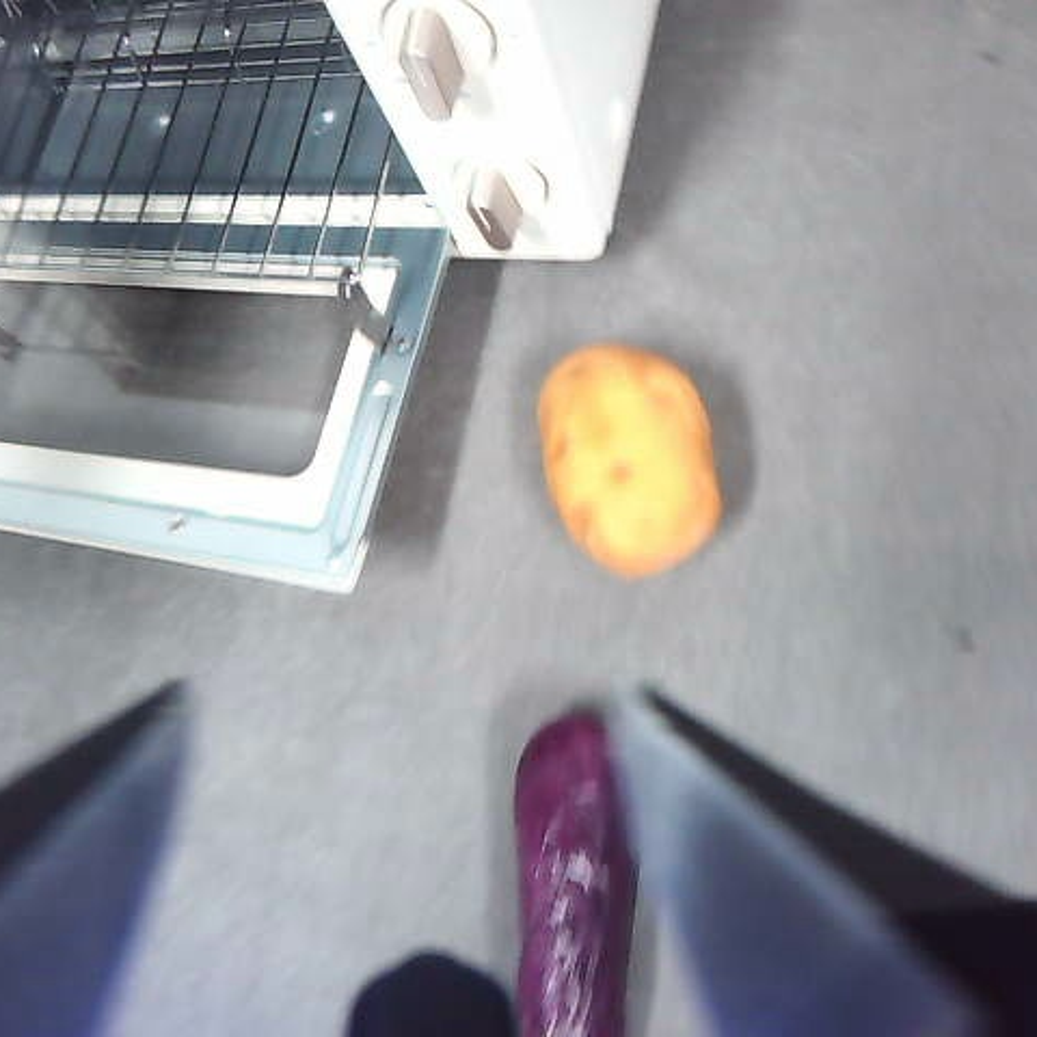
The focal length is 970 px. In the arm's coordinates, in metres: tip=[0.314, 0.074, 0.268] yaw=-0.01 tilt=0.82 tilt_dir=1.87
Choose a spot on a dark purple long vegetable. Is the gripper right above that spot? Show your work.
Dark purple long vegetable: at (571, 847)
Spot straight below the gripper: (610, 837)
Offset right in the image ≈ -0.013 m
Offset up in the image ≈ -0.003 m
Image right, in the arm's axes = (cos(yaw), sin(yaw)) = (cos(-0.01), sin(-0.01)) = (1.000, -0.010)
Image up, in the arm's axes = (-sin(yaw), cos(yaw)) = (0.010, 1.000)
Move = offset right × image right + offset up × image up = -0.013 × (1.000, -0.010) + (-0.003) × (0.010, 1.000) = (-0.013, -0.003) m
Goal = tip + move = (0.314, 0.074) + (-0.013, -0.003) = (0.301, 0.071) m
Distance to move = √((-0.013)² + (-0.003)²) = 0.013 m
Lined up (within 0.02 m)? 0.013 < 0.02, so yes
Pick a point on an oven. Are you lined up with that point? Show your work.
Oven: at (193, 210)
Spot straight below the gripper: (610, 837)
Offset right in the image ≈ -0.174 m
Offset up in the image ≈ 0.283 m
Image right, in the arm's axes = (cos(yaw), sin(yaw)) = (cos(-0.01), sin(-0.01)) = (1.000, -0.010)
Image up, in the arm's axes = (-sin(yaw), cos(yaw)) = (0.010, 1.000)
Move = offset right × image right + offset up × image up = -0.174 × (1.000, -0.010) + 0.283 × (0.010, 1.000) = (-0.171, 0.285) m
Goal = tip + move = (0.314, 0.074) + (-0.171, 0.285) = (0.143, 0.359) m
Distance to move = √((-0.171)² + 0.285²) = 0.332 m
Lined up (within 0.02 m)? 0.332 ≥ 0.02, so no
